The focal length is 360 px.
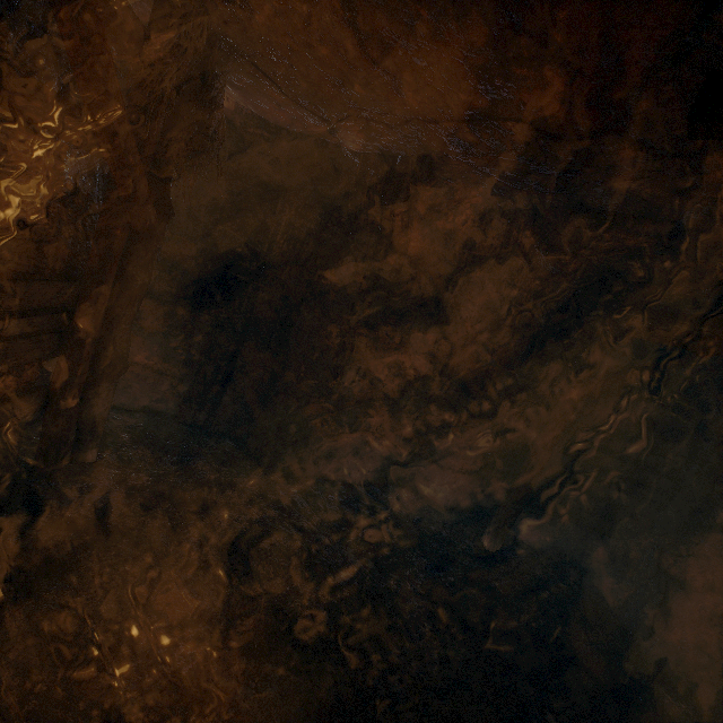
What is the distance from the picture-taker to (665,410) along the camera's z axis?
5.51 metres

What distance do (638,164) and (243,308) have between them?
4744mm

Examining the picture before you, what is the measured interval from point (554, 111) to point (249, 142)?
4022 mm

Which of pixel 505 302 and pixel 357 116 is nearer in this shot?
pixel 357 116

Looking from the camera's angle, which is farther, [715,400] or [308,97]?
[715,400]

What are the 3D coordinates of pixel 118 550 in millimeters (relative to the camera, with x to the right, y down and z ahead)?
(-2082, 1618, 3092)

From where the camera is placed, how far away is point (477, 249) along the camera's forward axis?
16.5ft

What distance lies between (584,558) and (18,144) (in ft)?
27.7

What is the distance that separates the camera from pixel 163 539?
3.40 meters

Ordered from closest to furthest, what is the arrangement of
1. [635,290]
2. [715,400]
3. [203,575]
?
[203,575], [635,290], [715,400]

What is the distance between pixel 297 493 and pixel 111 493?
2.16 meters

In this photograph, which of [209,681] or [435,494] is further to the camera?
[435,494]

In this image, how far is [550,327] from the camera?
529 centimetres

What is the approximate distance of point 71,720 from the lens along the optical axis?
2047mm

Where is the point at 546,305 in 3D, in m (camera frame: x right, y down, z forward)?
(2.48, -0.75, 4.86)

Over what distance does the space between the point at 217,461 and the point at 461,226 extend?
4.60 meters

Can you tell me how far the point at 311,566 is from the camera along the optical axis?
376cm

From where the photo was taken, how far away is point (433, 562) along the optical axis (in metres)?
4.93

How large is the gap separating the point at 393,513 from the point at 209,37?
6055mm

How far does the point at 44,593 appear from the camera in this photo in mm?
2619

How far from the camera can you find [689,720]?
3.98 metres

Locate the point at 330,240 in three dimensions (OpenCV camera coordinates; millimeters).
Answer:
(-438, -1714, 5102)

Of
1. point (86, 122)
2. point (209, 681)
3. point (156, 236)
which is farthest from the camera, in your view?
point (156, 236)
